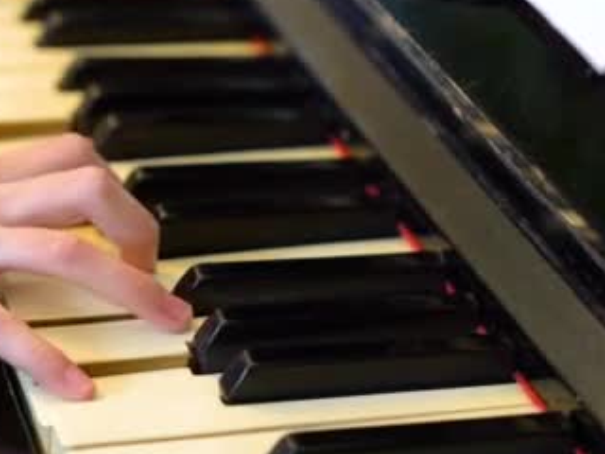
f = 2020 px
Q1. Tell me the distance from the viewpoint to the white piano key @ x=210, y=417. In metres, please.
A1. Roughly 0.600 metres from the viewpoint.

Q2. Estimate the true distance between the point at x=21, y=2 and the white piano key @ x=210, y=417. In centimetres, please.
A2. The distance is about 30.4 centimetres.

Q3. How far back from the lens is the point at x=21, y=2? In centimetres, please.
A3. The camera is 85.2 centimetres from the point at x=21, y=2.

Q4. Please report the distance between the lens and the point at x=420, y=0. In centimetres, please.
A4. Looks like 68.9 centimetres.

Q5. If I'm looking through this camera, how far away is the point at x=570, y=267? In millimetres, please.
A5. Roughly 619 millimetres.

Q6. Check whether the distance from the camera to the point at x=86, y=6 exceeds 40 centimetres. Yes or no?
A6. yes

